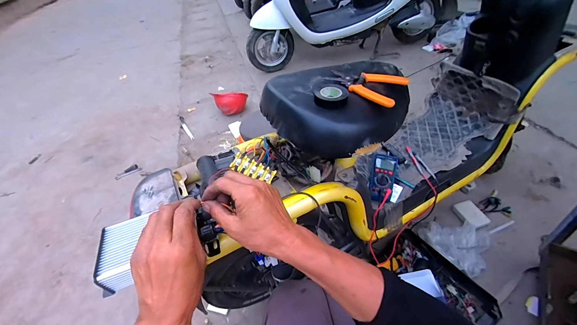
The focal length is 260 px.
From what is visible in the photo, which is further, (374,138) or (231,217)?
(374,138)

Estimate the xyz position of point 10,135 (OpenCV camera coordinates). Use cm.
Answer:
(-196.2, -18.9, 180.6)

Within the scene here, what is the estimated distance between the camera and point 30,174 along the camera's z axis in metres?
1.475

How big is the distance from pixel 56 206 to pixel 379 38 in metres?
2.182

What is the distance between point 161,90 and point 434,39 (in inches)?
80.98

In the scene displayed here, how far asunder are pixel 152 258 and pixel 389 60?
2.011 m

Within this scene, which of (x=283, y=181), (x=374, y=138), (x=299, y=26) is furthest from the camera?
(x=299, y=26)

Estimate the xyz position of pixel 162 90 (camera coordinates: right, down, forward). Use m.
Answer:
(-1.029, -0.589, 2.086)

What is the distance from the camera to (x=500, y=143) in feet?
2.716

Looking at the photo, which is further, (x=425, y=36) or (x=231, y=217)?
(x=425, y=36)

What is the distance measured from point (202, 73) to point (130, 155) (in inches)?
39.31

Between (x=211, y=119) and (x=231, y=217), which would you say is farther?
(x=211, y=119)

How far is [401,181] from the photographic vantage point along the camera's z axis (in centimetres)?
74.5

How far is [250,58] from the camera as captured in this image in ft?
6.290

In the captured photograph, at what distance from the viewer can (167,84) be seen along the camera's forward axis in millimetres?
2132

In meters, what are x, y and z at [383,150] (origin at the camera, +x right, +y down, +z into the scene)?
(0.310, -0.040, 0.838)

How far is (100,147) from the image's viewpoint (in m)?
1.610

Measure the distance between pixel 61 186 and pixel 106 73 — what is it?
1.397 m

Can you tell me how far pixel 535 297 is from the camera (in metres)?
0.775

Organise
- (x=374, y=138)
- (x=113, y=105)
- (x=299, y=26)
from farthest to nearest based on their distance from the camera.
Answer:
1. (x=113, y=105)
2. (x=299, y=26)
3. (x=374, y=138)

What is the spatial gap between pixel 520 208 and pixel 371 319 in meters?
1.092

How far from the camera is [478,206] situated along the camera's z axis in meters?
1.048

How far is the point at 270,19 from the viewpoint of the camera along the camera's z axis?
1.702 m
